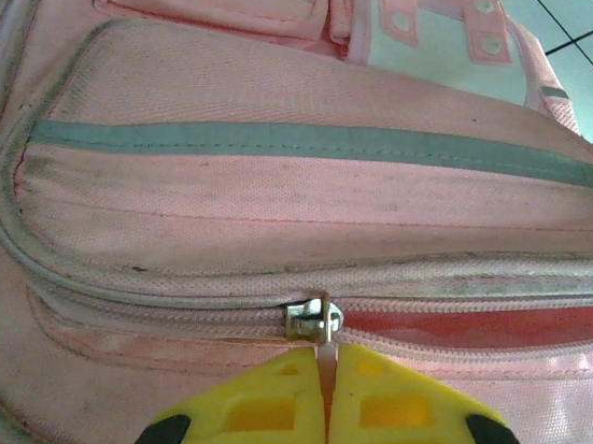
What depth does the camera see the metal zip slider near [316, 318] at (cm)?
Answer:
9.5 centimeters.
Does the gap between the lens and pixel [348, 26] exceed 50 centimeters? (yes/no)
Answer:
No.
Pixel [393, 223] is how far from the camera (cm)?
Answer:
12.3 centimeters.
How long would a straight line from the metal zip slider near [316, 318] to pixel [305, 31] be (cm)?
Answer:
16.5 centimeters.
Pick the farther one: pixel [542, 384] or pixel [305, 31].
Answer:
Pixel [305, 31].
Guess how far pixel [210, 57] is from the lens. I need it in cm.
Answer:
16.3 centimeters.
